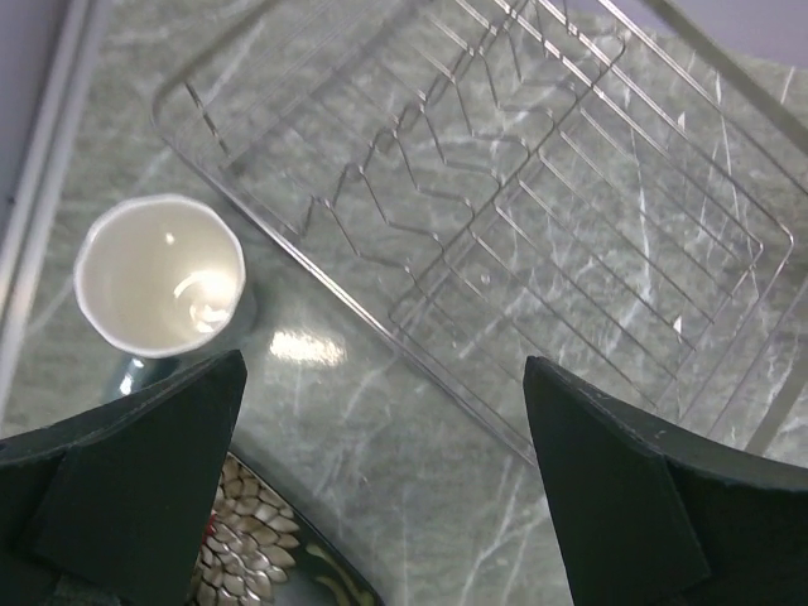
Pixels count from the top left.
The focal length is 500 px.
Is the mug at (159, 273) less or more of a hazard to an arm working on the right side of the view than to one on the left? Less.
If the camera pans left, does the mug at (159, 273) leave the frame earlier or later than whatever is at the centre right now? Later.
